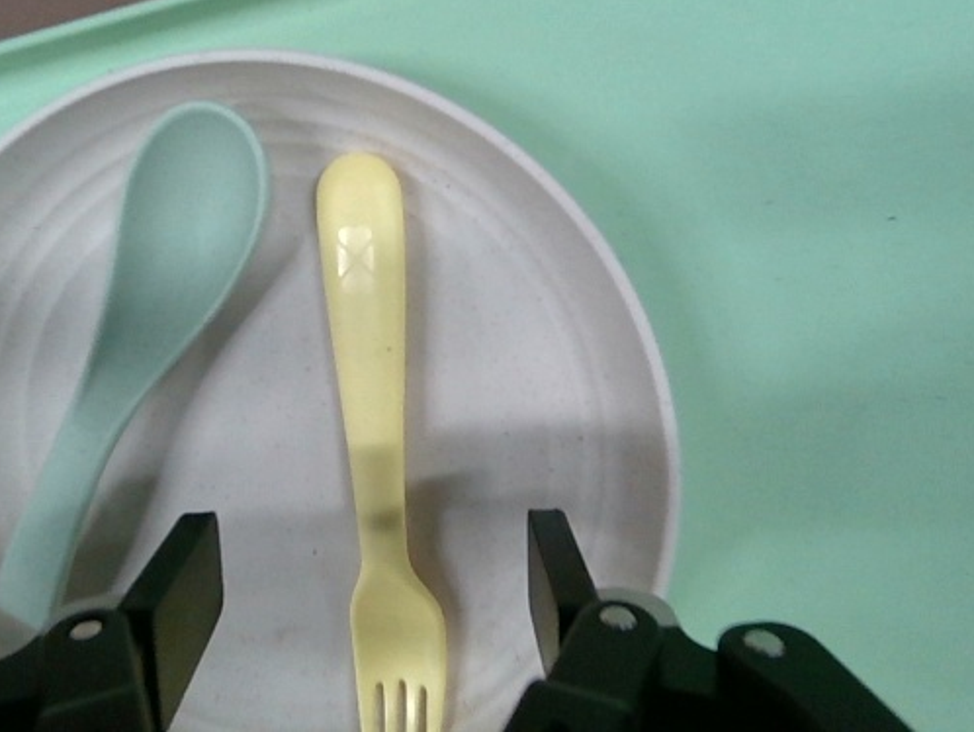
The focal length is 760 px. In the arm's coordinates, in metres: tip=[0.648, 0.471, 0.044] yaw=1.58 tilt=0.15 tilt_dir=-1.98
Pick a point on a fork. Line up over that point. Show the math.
Fork: at (394, 613)
Spot straight below the gripper: (390, 505)
Error right in the picture ≈ 0.001 m
Error up in the picture ≈ -0.028 m
Picture right, in the arm's axes = (cos(yaw), sin(yaw)) = (cos(1.58), sin(1.58)) = (-0.009, 1.000)
Picture up, in the arm's axes = (-sin(yaw), cos(yaw)) = (-1.000, -0.009)
Move = error right * picture right + error up * picture up = 0.001 * (-0.009, 1.000) + (-0.028) * (-1.000, -0.009) = (0.028, 0.001) m
New position = tip + move = (0.648, 0.471) + (0.028, 0.001) = (0.676, 0.472) m
Length of the move = sqrt(0.028^2 + 0.001^2) = 0.028 m
Lined up to begin with (within 0.02 m)? 0.028 >= 0.02, so no
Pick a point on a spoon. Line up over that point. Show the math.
Spoon: at (198, 183)
Spot straight below the gripper: (390, 505)
Error right in the picture ≈ -0.045 m
Error up in the picture ≈ 0.079 m
Picture right, in the arm's axes = (cos(yaw), sin(yaw)) = (cos(1.58), sin(1.58)) = (-0.009, 1.000)
Picture up, in the arm's axes = (-sin(yaw), cos(yaw)) = (-1.000, -0.009)
Move = error right * picture right + error up * picture up = -0.045 * (-0.009, 1.000) + 0.079 * (-1.000, -0.009) = (-0.079, -0.046) m
New position = tip + move = (0.648, 0.471) + (-0.079, -0.046) = (0.569, 0.425) m
Length of the move = sqrt((-0.079)^2 + (-0.046)^2) = 0.091 m
Lined up to begin with (within 0.02 m)? 0.091 >= 0.02, so no
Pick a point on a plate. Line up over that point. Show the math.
Plate: at (538, 400)
Spot straight below the gripper: (390, 505)
Error right in the picture ≈ 0.036 m
Error up in the picture ≈ 0.023 m
Picture right, in the arm's axes = (cos(yaw), sin(yaw)) = (cos(1.58), sin(1.58)) = (-0.009, 1.000)
Picture up, in the arm's axes = (-sin(yaw), cos(yaw)) = (-1.000, -0.009)
Move = error right * picture right + error up * picture up = 0.036 * (-0.009, 1.000) + 0.023 * (-1.000, -0.009) = (-0.023, 0.036) m
New position = tip + move = (0.648, 0.471) + (-0.023, 0.036) = (0.625, 0.507) m
Length of the move = sqrt((-0.023)^2 + 0.036^2) = 0.043 m
Lined up to begin with (within 0.02 m)? 0.043 >= 0.02, so no
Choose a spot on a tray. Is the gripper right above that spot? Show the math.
Tray: at (763, 47)
Spot straight below the gripper: (390, 505)
Error right in the picture ≈ 0.092 m
Error up in the picture ≈ 0.110 m
Picture right, in the arm's axes = (cos(yaw), sin(yaw)) = (cos(1.58), sin(1.58)) = (-0.009, 1.000)
Picture up, in the arm's axes = (-sin(yaw), cos(yaw)) = (-1.000, -0.009)
Move = error right * picture right + error up * picture up = 0.092 * (-0.009, 1.000) + 0.110 * (-1.000, -0.009) = (-0.111, 0.091) m
New position = tip + move = (0.648, 0.471) + (-0.111, 0.091) = (0.537, 0.562) m
Length of the move = sqrt((-0.111)^2 + 0.091^2) = 0.144 m
Lined up (within 0.02 m)? 0.144 >= 0.02, so no
